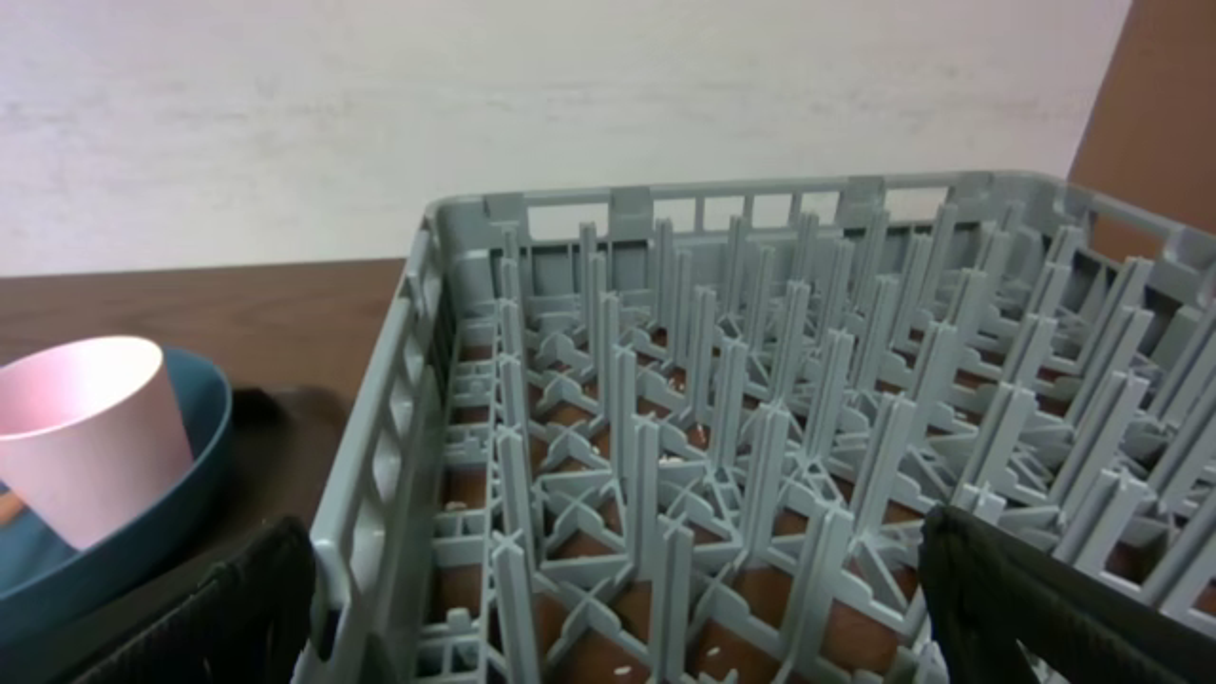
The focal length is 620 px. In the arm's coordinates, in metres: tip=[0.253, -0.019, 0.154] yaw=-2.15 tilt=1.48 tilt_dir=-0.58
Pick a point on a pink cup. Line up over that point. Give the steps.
Pink cup: pixel (95, 445)
Spot straight below the gripper: below the picture
Offset right in the picture: about -0.212 m
Offset up in the picture: about 0.131 m
Picture right, in the arm's axes = (cos(yaw), sin(yaw)) = (cos(-2.15), sin(-2.15)) = (-0.547, -0.837)
Picture up, in the arm's axes = (-sin(yaw), cos(yaw)) = (0.837, -0.547)
Move = offset right * picture right + offset up * picture up = -0.212 * (-0.547, -0.837) + 0.131 * (0.837, -0.547) = (0.226, 0.106) m
Goal = tip + move = (0.253, -0.019) + (0.226, 0.106) = (0.479, 0.087) m
Distance to move = sqrt(0.226^2 + 0.106^2) = 0.250 m
Lined up before the move (within 0.02 m)? 0.250 >= 0.02, so no
